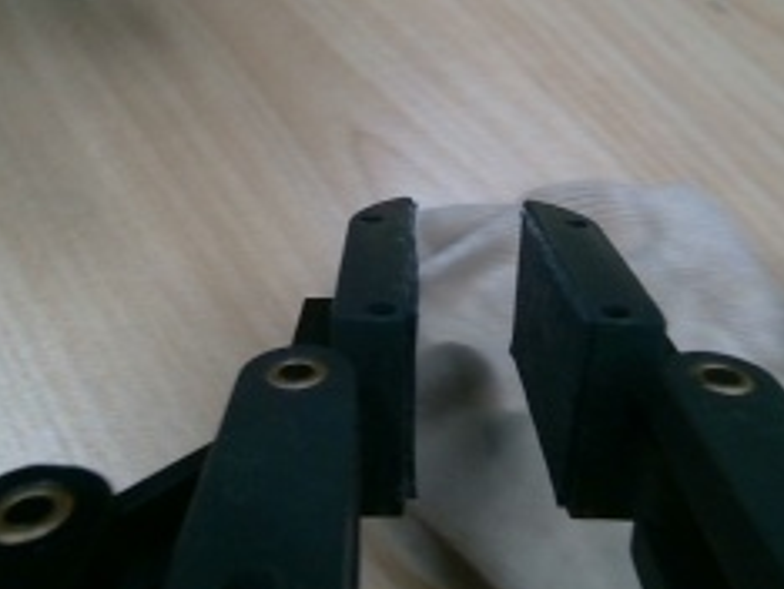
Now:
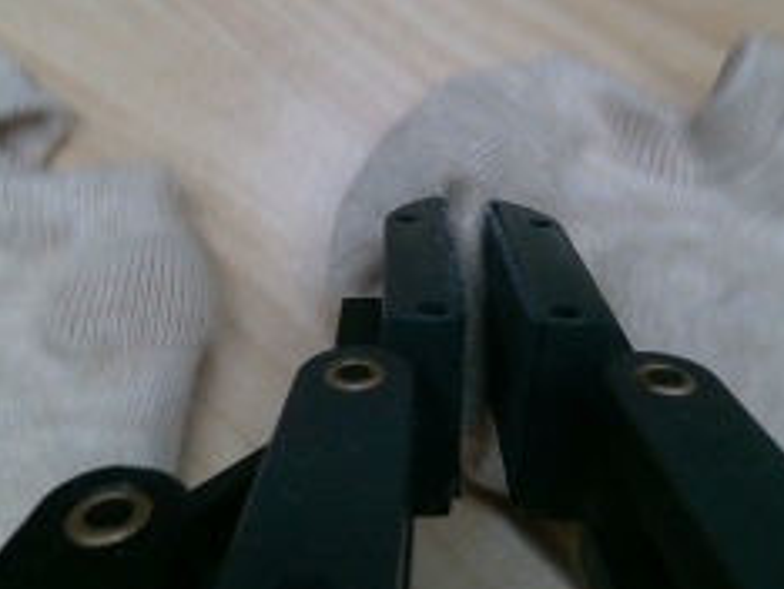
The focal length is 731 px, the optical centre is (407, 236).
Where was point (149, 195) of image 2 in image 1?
hidden
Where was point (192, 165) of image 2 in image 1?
hidden
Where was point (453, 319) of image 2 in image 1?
on the gripper
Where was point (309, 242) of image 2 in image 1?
out of view
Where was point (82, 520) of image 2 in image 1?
on the gripper
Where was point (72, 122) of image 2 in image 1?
hidden
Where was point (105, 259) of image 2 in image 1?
hidden
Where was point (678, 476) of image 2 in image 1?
on the gripper
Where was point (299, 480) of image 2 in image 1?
on the gripper
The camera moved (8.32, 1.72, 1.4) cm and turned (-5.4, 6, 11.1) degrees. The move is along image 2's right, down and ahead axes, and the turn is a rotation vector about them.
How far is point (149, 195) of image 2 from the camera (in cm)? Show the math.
In image 1: hidden, so can't triangulate
Depth ≈ 11.7 cm
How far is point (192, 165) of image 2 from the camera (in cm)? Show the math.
In image 1: hidden, so can't triangulate
Depth ≈ 12.7 cm
